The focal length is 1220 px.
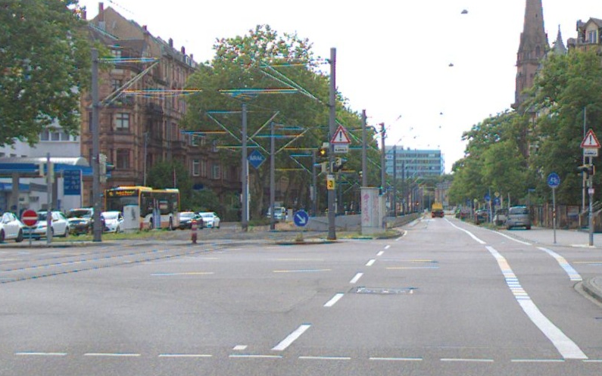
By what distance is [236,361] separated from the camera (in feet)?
39.0

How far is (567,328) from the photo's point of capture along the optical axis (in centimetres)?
1550

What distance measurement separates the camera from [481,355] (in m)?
12.3

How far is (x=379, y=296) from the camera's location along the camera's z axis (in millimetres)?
21463

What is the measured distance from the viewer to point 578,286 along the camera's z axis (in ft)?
77.8

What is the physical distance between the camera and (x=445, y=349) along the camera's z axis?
512 inches

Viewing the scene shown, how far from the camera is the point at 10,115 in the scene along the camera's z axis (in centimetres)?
7778

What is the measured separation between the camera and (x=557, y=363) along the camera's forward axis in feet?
38.2
